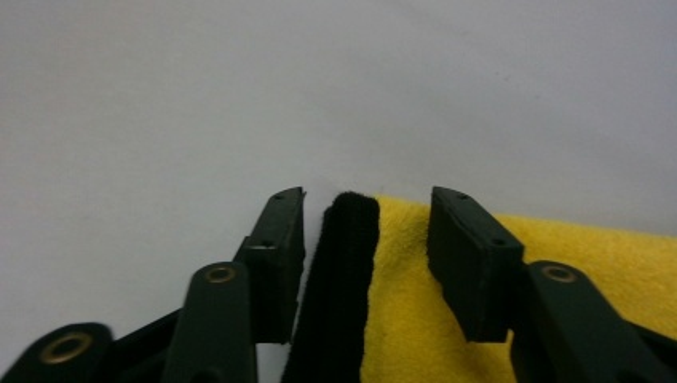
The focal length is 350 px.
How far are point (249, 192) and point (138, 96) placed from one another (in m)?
0.066

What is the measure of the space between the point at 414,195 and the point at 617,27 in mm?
143

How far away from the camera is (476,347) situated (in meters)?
0.086

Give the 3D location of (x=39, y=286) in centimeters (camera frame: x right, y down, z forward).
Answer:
(-9.6, 3.1, 11.0)

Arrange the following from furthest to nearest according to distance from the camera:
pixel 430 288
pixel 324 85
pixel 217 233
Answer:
1. pixel 324 85
2. pixel 217 233
3. pixel 430 288

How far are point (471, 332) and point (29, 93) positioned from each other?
183mm

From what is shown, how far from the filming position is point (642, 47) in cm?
16.5

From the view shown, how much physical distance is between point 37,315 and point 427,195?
133 mm

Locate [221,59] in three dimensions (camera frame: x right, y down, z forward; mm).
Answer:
(-51, -58, 152)

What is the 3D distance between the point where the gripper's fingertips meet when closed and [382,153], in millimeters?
32

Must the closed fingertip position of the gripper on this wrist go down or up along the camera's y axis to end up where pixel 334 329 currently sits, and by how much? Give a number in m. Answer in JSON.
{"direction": "down", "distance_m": 0.027}

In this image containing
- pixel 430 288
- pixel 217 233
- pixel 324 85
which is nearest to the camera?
pixel 430 288

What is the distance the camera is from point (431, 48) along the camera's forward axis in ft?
0.523

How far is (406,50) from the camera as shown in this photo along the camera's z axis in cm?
15.9

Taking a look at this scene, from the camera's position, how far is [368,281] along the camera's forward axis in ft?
0.300

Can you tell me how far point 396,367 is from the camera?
8.3 centimetres

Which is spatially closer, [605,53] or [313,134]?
[313,134]

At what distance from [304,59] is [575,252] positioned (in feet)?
0.410

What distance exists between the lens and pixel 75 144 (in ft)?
0.434

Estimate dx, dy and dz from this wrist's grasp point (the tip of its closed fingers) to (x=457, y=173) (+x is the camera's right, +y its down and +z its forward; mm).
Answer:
(37, -13, 20)

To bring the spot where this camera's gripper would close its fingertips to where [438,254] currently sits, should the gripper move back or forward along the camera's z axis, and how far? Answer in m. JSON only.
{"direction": "back", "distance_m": 0.023}

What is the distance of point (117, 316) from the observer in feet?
0.352

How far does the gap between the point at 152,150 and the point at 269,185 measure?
4.8 centimetres

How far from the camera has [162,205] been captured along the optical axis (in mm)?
123

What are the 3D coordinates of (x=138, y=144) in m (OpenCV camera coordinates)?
(-0.077, -0.018, 0.133)

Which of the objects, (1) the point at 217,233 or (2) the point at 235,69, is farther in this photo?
(2) the point at 235,69
